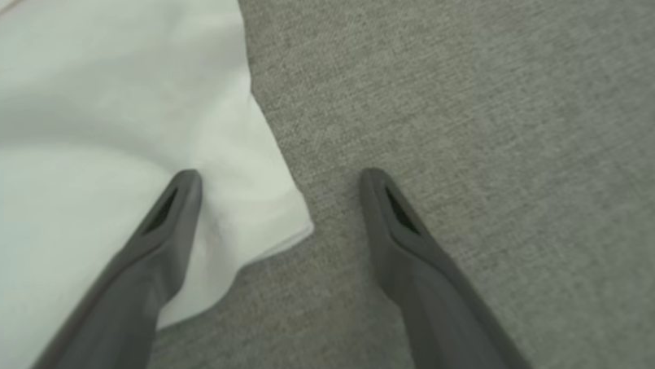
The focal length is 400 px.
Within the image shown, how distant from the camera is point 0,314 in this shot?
0.081 metres

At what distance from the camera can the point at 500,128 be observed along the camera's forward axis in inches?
4.25

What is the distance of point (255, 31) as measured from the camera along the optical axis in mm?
103

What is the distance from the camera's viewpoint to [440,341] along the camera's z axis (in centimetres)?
7.1

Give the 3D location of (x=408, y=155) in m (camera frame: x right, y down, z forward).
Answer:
(0.020, -0.007, 0.102)

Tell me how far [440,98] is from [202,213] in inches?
2.63

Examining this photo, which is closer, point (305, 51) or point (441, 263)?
point (441, 263)

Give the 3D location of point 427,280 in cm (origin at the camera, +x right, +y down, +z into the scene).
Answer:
(1.8, 1.7, 7.9)

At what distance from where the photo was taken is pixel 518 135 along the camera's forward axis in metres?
0.108

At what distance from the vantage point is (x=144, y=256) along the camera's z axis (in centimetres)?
7.5

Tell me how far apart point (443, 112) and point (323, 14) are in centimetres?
4.1

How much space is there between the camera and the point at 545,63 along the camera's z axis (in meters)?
0.115

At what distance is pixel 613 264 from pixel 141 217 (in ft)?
0.367

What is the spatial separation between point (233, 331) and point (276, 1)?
0.279ft

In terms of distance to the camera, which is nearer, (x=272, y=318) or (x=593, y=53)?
(x=272, y=318)

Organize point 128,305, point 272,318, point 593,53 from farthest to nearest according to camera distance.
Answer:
point 593,53
point 272,318
point 128,305

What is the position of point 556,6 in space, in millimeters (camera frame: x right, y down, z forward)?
(65, -51, 120)

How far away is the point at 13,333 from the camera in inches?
3.18

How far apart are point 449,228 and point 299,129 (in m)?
0.042

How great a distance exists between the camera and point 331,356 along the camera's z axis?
90mm

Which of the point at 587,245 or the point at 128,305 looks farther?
the point at 587,245

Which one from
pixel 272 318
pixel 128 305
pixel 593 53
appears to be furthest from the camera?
pixel 593 53

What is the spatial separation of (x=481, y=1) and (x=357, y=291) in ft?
0.285
